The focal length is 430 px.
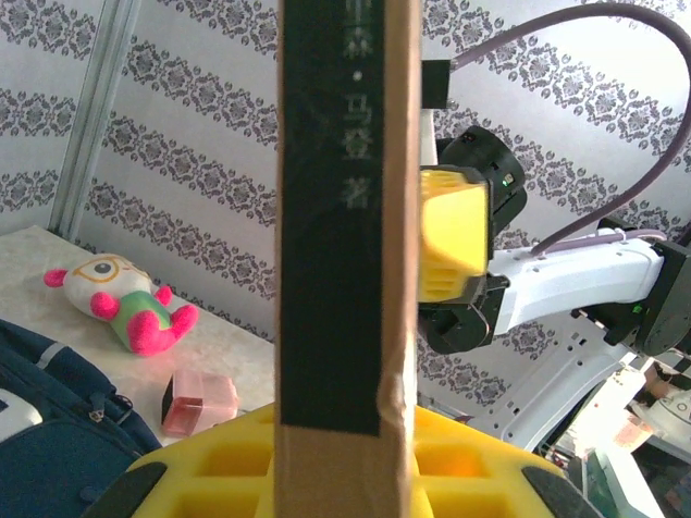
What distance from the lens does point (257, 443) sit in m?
0.07

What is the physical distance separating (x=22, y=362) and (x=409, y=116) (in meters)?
0.53

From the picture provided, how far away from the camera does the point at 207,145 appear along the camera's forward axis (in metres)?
0.76

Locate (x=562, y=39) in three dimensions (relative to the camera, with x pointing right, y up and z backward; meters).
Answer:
(0.309, 0.313, -0.612)

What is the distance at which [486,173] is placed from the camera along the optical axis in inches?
11.11

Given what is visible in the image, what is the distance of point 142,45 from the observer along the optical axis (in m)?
0.72

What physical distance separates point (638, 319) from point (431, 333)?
242mm

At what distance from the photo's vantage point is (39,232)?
0.74 meters

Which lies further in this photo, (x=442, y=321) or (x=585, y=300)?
(x=585, y=300)

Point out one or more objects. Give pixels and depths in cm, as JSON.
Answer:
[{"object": "small pale-pink boxy pencil case", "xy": [205, 396], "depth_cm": 50.5}]

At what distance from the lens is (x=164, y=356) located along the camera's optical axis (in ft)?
2.02

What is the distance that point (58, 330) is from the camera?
56.4 cm

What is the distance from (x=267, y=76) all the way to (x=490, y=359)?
25.41 inches

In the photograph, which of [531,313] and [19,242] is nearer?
[531,313]

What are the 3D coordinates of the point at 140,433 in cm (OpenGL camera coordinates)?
(-21.5, -18.4, -44.1)

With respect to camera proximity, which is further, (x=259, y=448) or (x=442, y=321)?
(x=442, y=321)

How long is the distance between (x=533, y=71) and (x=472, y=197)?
0.58 meters

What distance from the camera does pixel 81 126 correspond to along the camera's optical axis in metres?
0.75
